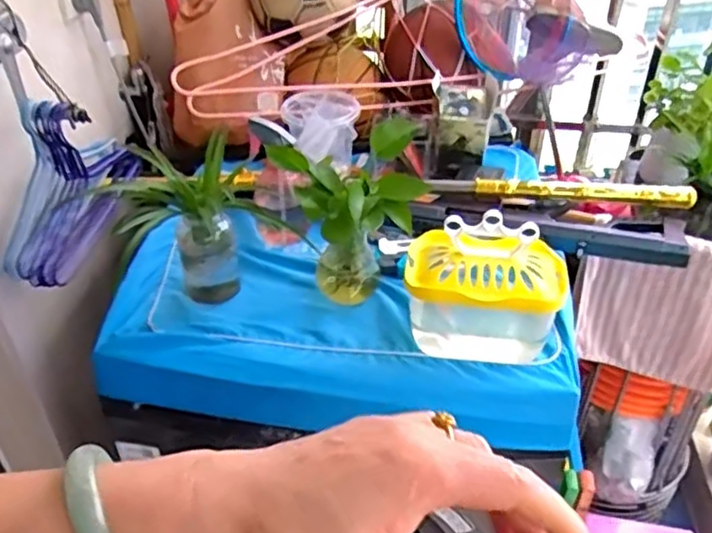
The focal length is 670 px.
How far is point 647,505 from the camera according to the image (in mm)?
1362

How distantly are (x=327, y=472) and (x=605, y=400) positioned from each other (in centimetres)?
112.1

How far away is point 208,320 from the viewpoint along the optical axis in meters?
0.859

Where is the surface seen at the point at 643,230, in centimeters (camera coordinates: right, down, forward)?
(40.5, -5.0, 94.0)

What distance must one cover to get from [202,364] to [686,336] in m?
0.765

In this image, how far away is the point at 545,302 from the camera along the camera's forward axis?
721 mm

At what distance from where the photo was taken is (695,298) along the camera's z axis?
3.395ft

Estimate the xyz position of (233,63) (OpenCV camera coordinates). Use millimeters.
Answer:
(-208, -343, 1129)

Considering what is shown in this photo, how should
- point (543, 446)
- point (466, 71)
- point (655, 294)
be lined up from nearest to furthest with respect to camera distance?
point (543, 446) < point (655, 294) < point (466, 71)

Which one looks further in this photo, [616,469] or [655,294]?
[616,469]

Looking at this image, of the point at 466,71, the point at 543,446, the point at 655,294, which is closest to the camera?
the point at 543,446

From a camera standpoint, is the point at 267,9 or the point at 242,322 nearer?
the point at 242,322

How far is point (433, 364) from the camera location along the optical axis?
2.625 feet

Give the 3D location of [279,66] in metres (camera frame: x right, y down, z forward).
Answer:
(-0.136, -0.357, 1.190)

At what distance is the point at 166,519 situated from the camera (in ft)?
0.829

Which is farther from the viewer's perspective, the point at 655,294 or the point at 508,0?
the point at 508,0

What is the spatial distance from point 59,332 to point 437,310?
0.602m

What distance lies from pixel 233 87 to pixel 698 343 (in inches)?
34.66

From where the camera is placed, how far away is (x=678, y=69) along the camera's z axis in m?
1.162

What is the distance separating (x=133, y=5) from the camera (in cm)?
116.4

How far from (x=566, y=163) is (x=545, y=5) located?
382 millimetres

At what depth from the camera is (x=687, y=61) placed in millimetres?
1161

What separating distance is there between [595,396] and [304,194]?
770mm
